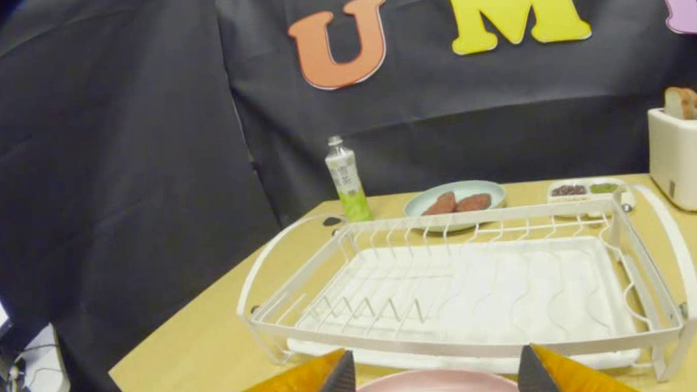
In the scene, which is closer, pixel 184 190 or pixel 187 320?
pixel 187 320

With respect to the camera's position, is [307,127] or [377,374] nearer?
[377,374]

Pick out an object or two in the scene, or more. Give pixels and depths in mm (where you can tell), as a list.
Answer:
- small white tray (587, 189): 512 mm
- slim bottle (348, 178): 646 mm
- white wire dish rack (461, 290)
- pale blue dish (489, 187): 656 mm
- cream toaster (694, 157): 281 mm

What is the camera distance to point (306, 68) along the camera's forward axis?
913 millimetres

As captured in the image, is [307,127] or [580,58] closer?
[580,58]

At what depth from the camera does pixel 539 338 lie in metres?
0.232

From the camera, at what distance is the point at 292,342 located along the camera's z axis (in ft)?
1.057

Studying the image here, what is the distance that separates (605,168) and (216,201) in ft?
3.538

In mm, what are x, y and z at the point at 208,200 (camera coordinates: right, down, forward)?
(-437, 5, 966)

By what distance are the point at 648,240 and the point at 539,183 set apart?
37.4 centimetres

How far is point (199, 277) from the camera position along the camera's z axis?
0.924 meters

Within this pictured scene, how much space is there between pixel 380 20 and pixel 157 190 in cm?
81.0

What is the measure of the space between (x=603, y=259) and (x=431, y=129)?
23.15 inches

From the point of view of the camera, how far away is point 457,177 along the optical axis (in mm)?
815

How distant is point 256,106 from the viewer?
1.014 metres

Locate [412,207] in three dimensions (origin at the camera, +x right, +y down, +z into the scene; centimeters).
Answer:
(13.3, 2.7, 68.6)

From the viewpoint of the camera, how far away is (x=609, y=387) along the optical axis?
0.070 meters

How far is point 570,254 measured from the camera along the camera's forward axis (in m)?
0.345
